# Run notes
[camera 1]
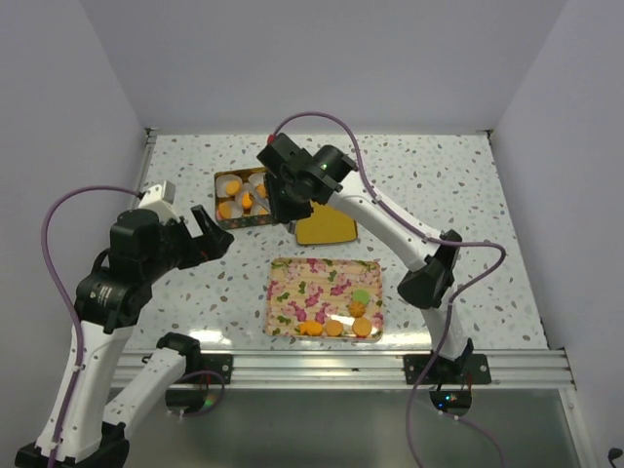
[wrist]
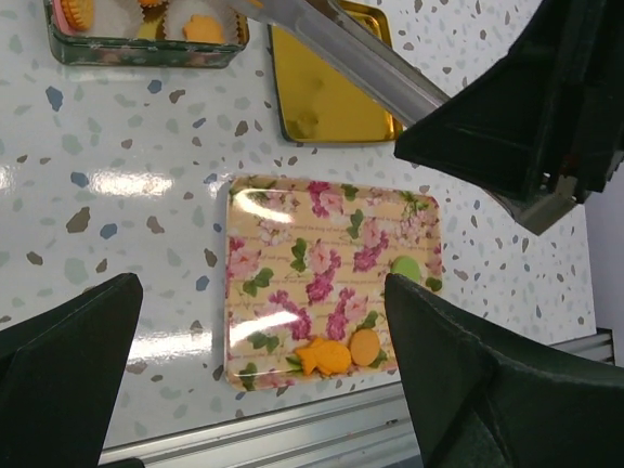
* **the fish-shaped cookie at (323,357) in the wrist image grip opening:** 38 mm.
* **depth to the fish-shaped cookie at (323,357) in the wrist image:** 447 mm.
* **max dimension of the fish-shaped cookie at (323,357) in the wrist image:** 60 mm.
